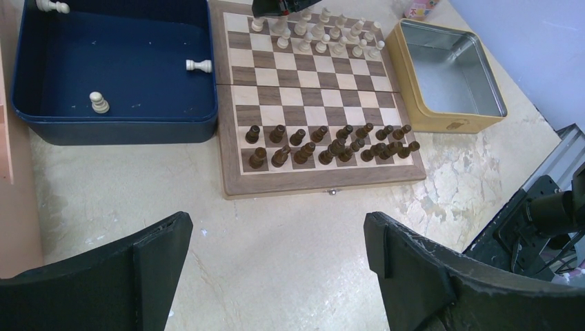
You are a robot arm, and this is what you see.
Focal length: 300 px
The sideways correction needed to align the end effector with the dark blue tray at pixel <112, 48> is 0.224 metres to the left.
The side offset from the fingertips to the board at pixel <299, 89> works out to 0.012 metres to the right.
In the pointing direction, the distance still to close between the jaws and the dark blue tray at pixel <112, 48> is 0.280 metres.
The remaining forward travel before the fingers are even with the board at pixel <299, 89> is 0.276 metres.
